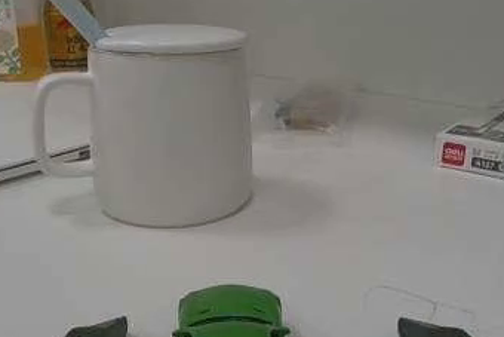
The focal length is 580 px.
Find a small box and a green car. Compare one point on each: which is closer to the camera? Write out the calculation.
Small box: at (500, 144), depth ≈ 36.8 cm
Green car: at (230, 334), depth ≈ 17.9 cm
Compare the depths: 17.9 < 36.8
Closer: green car
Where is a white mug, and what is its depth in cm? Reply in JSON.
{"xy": [171, 119], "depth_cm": 28.8}
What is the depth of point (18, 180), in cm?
37.9
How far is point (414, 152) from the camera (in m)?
0.427
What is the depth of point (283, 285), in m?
0.253
